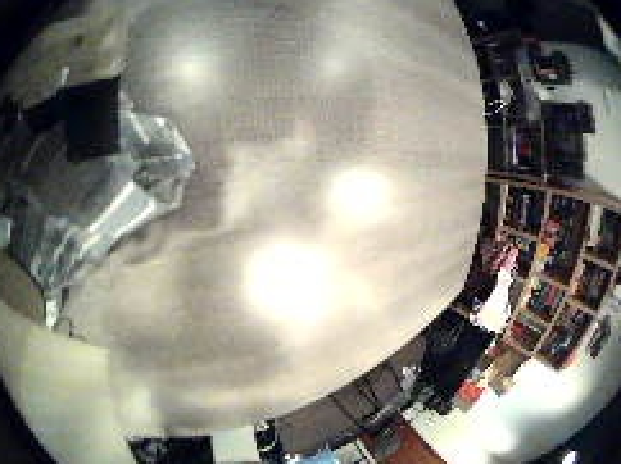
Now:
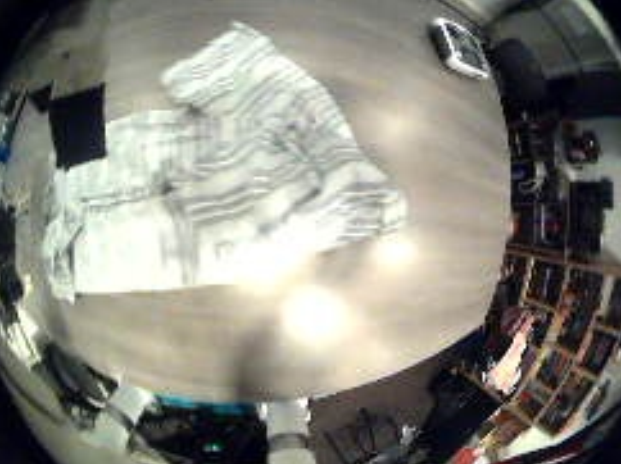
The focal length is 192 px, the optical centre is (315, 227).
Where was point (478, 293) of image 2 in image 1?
[452, 257]
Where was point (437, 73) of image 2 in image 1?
out of view
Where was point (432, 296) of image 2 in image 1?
[363, 291]
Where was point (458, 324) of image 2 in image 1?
[424, 307]
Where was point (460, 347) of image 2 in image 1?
hidden
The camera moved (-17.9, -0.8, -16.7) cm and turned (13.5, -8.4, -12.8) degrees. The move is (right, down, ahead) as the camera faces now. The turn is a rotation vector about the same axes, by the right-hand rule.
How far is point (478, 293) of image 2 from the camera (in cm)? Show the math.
Same point in image 1: (452, 257)
Lens distortion: too large to triangulate
Depth by eye ≈ 38.4 cm
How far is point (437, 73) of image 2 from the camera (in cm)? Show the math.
Same point in image 1: out of view, so can't triangulate
Depth by eye ≈ 30.8 cm
